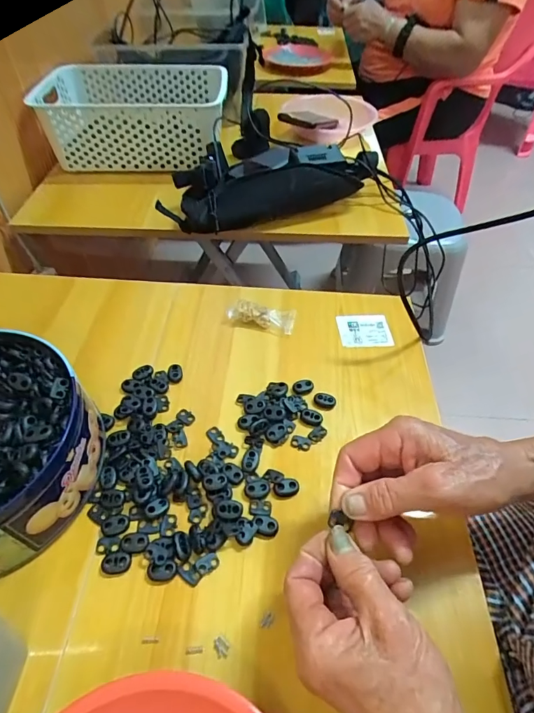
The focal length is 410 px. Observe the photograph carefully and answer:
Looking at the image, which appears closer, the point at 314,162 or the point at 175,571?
the point at 175,571

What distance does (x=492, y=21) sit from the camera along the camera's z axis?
0.975m

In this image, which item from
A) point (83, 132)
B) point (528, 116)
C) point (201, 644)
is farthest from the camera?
point (528, 116)

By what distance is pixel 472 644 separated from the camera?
11.81 inches

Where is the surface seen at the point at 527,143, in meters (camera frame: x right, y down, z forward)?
(1.141, -0.932, 1.813)

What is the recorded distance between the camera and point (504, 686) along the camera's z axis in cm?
28.7

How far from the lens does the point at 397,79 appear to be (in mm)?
1109

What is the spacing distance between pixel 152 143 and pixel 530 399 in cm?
123.8

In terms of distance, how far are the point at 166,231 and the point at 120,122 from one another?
0.644 ft

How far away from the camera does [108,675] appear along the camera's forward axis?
10.74 inches

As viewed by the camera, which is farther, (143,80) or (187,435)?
(143,80)

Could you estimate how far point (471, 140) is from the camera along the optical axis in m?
1.313

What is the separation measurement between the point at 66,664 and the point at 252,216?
1.734 feet

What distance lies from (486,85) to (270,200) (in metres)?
0.957

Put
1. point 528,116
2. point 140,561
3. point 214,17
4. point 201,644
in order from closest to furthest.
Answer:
point 201,644, point 140,561, point 214,17, point 528,116

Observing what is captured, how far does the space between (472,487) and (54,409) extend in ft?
0.983

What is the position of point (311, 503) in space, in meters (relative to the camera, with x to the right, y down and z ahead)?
(0.037, 0.124, 0.354)

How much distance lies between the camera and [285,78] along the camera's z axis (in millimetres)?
994

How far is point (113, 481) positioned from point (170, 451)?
0.053 metres

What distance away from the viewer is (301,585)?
258mm

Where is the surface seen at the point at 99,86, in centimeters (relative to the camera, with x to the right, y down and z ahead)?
(-30.5, -49.1, 74.3)

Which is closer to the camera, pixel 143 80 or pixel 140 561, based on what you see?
pixel 140 561

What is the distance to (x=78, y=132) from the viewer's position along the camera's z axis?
646 millimetres
